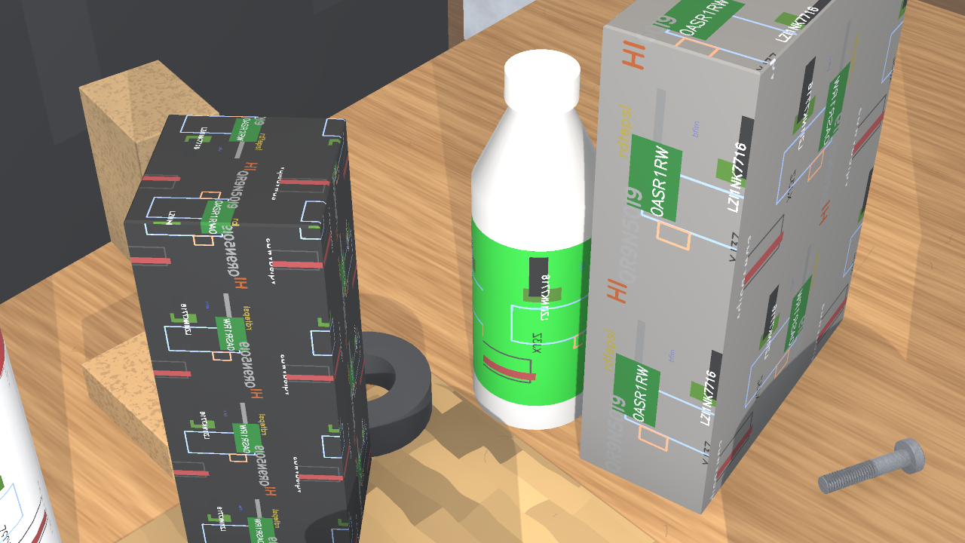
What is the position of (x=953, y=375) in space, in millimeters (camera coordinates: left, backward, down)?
(-222, -669, 49)

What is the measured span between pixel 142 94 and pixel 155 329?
225mm

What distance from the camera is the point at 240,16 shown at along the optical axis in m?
1.104

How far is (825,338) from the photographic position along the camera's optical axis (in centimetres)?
68.3

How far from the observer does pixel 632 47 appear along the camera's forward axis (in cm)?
49.0

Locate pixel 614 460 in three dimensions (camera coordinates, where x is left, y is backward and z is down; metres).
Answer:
(-0.057, -0.613, 0.082)

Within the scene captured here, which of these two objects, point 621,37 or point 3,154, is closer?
point 621,37

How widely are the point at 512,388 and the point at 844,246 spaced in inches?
6.57

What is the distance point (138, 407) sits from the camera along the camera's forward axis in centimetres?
62.2

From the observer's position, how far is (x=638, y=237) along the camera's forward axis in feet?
1.759

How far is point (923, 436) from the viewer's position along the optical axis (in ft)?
2.090

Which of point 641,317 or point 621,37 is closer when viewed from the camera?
point 621,37

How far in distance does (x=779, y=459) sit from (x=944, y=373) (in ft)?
0.339

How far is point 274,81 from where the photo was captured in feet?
3.814

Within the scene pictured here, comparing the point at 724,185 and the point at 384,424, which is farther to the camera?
the point at 384,424

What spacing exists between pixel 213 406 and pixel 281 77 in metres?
0.687

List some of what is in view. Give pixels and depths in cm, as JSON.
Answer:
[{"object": "bolt", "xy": [877, 467], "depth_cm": 60.8}, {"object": "bottle", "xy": [533, 247], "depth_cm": 57.7}]

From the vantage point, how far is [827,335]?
683 mm
